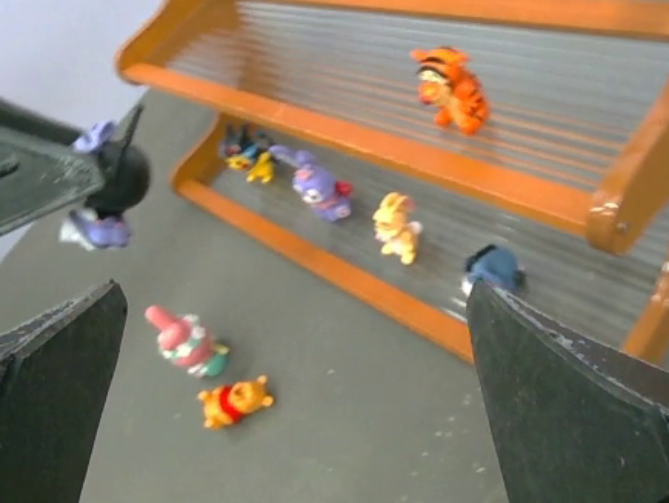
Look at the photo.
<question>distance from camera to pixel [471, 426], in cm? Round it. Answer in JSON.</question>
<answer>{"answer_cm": 40}</answer>
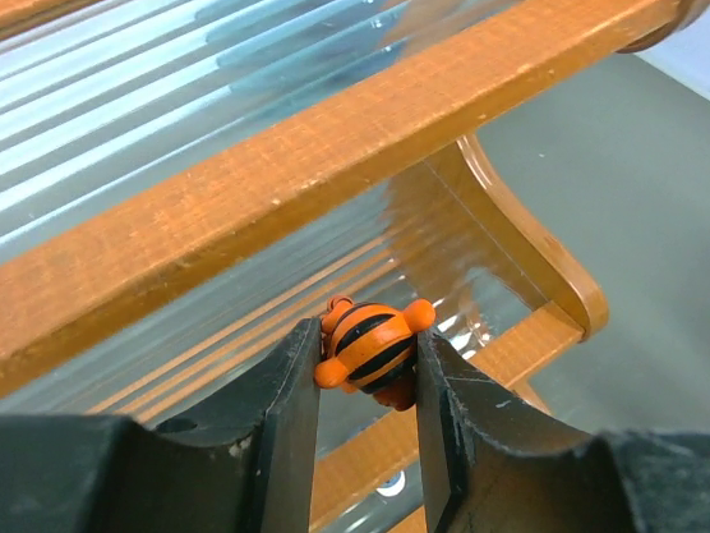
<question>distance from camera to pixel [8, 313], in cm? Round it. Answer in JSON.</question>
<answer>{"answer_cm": 8}</answer>
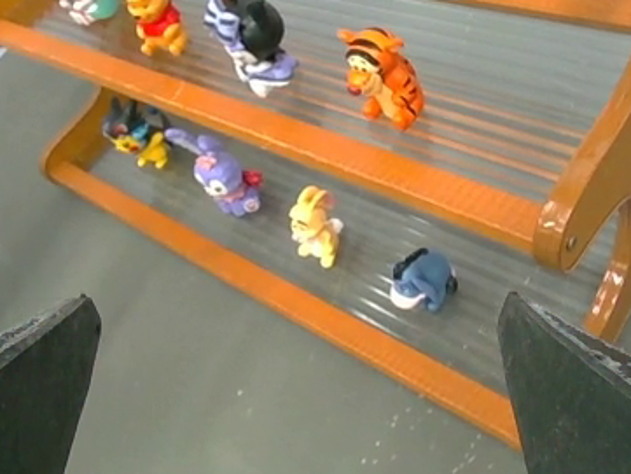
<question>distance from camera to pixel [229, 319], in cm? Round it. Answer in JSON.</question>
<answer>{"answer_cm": 49}</answer>
